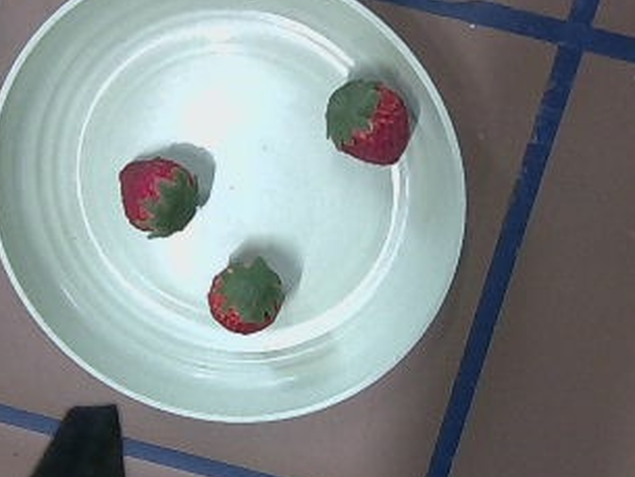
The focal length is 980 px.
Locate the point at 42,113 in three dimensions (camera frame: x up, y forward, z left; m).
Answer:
(0.051, 0.401, 0.113)

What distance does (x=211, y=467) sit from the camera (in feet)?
1.538

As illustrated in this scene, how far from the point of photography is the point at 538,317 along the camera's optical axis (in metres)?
0.420

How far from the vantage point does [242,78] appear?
1.295ft

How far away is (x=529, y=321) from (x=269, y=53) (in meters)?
0.160

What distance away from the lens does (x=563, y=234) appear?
406 mm

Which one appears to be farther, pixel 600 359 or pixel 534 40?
pixel 600 359

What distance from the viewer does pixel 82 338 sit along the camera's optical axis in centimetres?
42.9

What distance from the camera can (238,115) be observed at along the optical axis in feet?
1.316

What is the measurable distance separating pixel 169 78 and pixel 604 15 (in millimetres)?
176

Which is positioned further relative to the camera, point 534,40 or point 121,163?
point 121,163

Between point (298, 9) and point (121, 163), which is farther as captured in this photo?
point (121, 163)

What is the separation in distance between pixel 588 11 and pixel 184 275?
20.2 cm

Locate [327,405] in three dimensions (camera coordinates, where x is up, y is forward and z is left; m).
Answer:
(-0.070, 0.417, -0.005)

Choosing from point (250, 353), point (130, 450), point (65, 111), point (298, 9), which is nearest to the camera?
point (298, 9)

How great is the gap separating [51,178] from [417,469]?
0.210 metres

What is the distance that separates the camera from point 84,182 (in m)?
0.418

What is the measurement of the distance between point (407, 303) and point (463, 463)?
0.301 ft

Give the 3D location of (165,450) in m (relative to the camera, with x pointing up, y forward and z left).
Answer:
(-0.100, 0.469, 0.072)

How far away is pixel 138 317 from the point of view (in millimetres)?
435

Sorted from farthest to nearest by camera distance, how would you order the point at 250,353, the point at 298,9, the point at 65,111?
the point at 250,353
the point at 65,111
the point at 298,9

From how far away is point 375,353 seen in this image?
414 mm

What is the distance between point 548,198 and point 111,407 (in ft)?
0.948
